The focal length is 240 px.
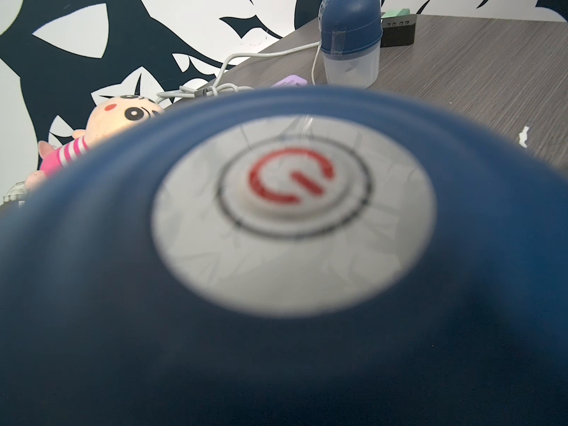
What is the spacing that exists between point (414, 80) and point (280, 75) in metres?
0.25

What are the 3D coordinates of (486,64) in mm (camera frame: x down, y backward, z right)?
(-206, -323, 300)

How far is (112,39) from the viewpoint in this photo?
1.485 feet

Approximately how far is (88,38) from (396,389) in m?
0.62

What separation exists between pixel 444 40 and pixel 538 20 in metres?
0.19

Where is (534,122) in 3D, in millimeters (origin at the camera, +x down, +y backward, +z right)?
(-95, -243, 282)

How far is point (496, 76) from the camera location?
303 millimetres

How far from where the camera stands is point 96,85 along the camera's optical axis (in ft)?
1.53

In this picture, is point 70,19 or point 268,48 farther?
point 268,48

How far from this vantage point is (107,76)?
47.0 cm

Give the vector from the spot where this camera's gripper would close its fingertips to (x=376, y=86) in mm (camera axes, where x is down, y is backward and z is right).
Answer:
(-236, -266, 140)

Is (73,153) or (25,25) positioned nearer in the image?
(73,153)

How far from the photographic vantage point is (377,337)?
0.281 feet

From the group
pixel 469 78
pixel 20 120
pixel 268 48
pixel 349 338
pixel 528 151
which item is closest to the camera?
pixel 349 338

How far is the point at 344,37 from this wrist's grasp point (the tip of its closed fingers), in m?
0.35

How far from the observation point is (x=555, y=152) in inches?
8.51

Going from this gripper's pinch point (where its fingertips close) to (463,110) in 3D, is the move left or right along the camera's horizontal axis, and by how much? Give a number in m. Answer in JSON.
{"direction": "right", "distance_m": 0.222}

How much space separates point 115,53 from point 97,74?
0.05m

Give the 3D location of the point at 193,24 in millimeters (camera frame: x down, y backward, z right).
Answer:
(-380, -515, -193)

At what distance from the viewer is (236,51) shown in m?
0.59

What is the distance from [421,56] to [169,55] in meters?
0.50

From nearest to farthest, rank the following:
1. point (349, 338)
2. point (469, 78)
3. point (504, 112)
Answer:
1. point (349, 338)
2. point (504, 112)
3. point (469, 78)

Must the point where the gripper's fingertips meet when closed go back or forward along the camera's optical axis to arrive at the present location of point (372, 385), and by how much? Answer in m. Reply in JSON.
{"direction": "back", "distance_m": 0.031}

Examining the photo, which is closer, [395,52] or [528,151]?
[528,151]

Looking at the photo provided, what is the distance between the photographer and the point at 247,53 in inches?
22.76

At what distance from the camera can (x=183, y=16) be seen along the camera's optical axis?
1.634ft

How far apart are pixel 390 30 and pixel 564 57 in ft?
0.82
